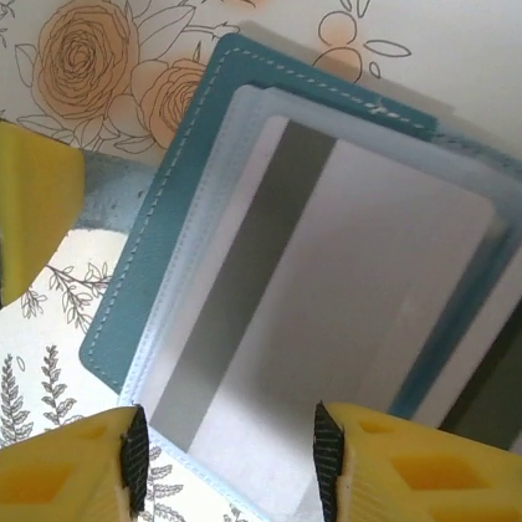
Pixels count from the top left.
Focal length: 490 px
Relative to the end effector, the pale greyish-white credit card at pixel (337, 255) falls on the right.
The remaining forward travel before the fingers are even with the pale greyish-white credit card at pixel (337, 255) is 3 centimeters.
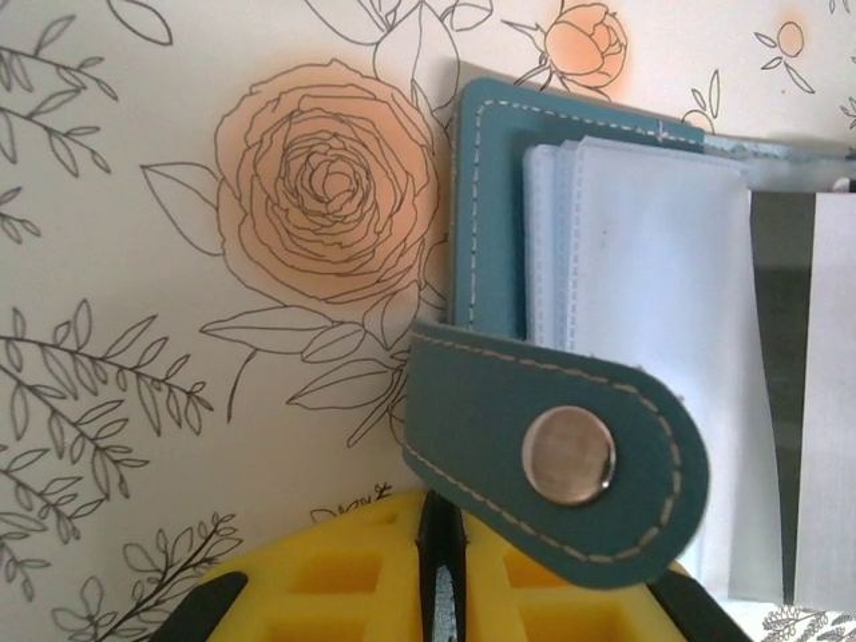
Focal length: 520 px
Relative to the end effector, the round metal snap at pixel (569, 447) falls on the right.
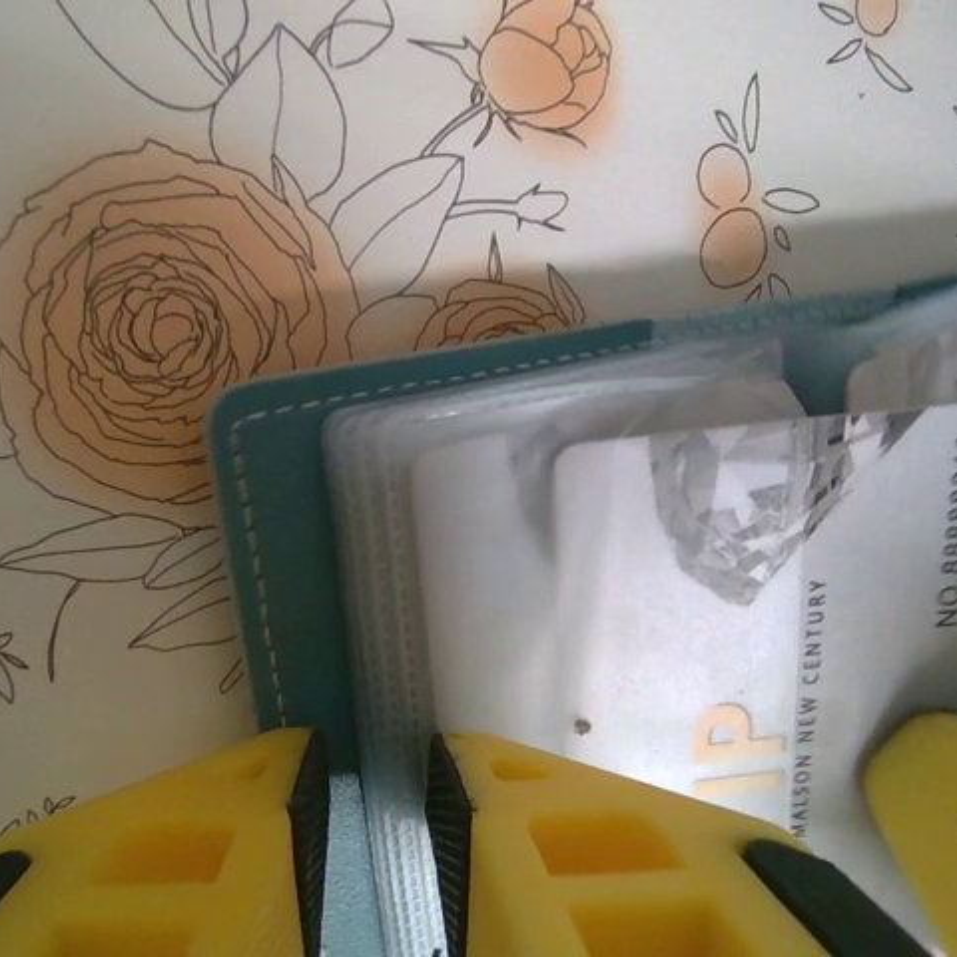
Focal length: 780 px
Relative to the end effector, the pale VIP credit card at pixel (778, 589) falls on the right.
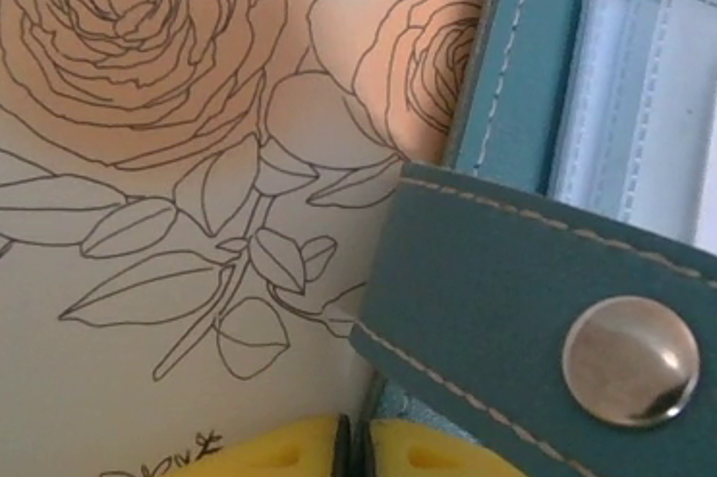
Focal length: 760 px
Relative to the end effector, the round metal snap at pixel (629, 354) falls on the right.
